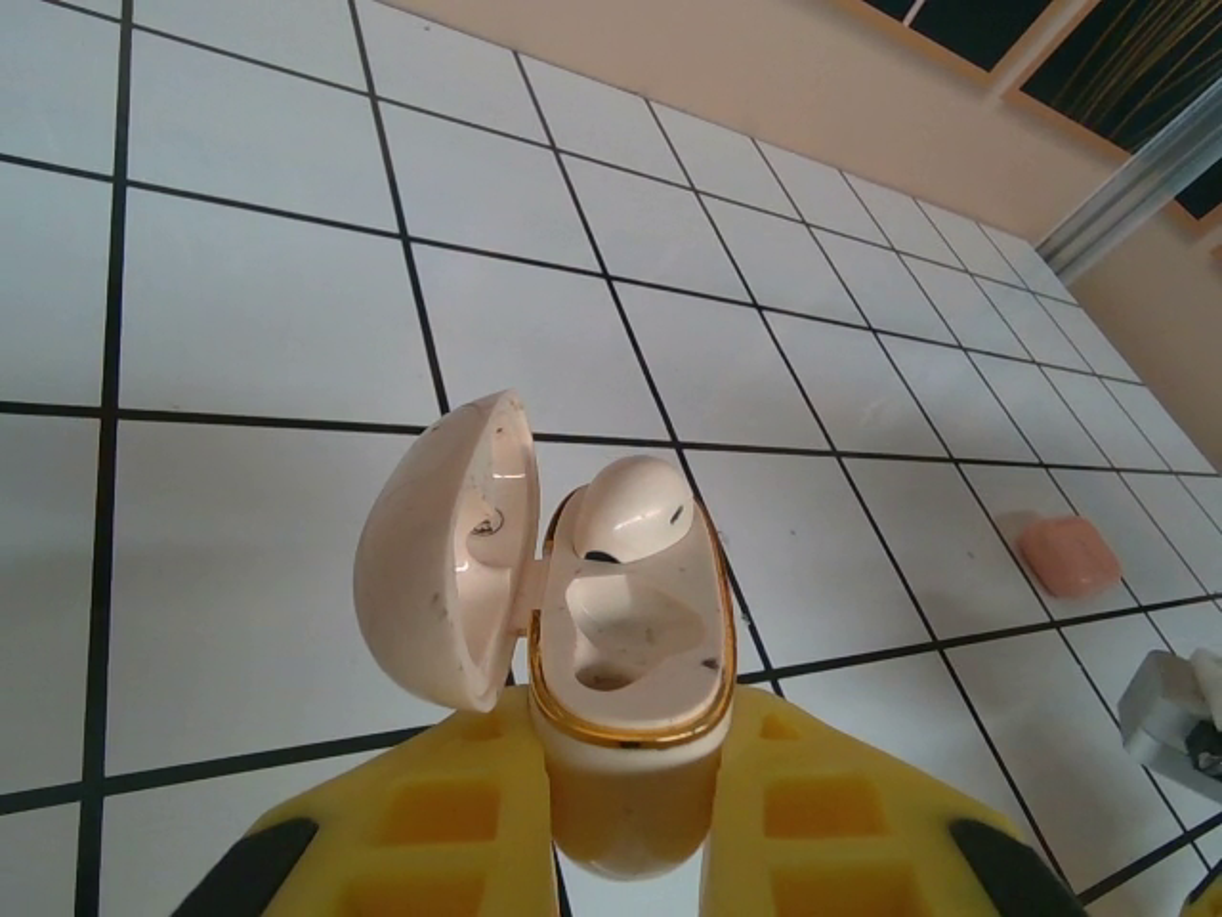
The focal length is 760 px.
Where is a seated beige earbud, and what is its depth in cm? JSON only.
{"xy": [638, 511], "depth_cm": 9.5}
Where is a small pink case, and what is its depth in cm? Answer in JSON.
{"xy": [1066, 553], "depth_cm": 38.7}
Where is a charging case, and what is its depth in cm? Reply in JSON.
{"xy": [631, 640], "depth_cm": 8.6}
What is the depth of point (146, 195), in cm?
25.8
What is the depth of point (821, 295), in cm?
46.9
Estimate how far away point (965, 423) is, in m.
0.460
